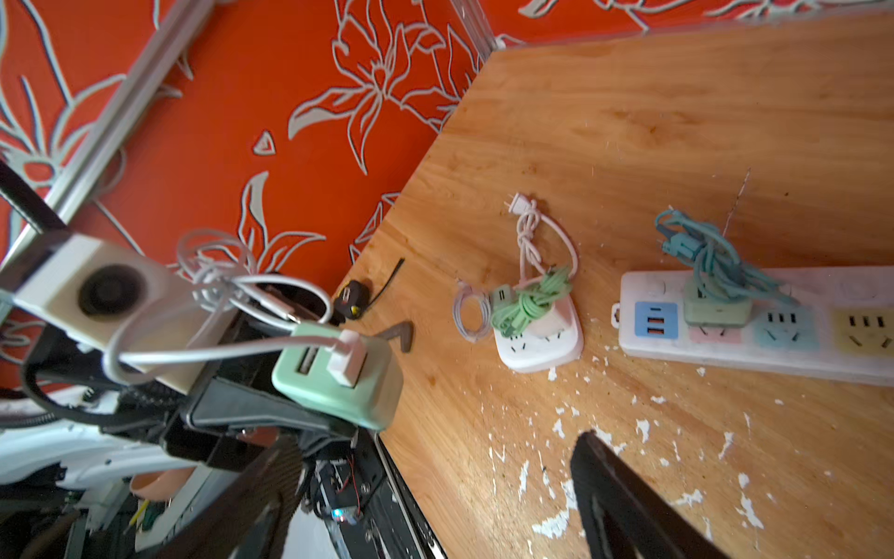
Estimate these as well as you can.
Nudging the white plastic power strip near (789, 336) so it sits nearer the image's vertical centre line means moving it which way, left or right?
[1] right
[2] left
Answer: [2]
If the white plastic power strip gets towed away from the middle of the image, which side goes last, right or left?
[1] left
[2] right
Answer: [1]
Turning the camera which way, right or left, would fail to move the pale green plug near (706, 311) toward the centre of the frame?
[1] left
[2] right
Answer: [1]
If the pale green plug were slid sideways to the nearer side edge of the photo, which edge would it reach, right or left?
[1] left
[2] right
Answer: [2]
